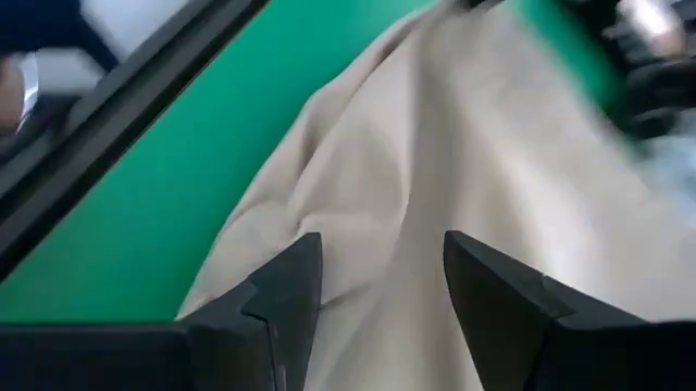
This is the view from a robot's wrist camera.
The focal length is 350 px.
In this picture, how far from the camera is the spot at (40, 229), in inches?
Around 4.9in.
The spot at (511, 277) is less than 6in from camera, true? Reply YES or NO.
YES.
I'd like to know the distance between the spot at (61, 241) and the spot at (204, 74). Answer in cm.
Around 9.0cm.
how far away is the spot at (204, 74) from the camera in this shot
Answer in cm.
Around 16.2cm.
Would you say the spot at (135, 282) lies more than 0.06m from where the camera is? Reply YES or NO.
YES.
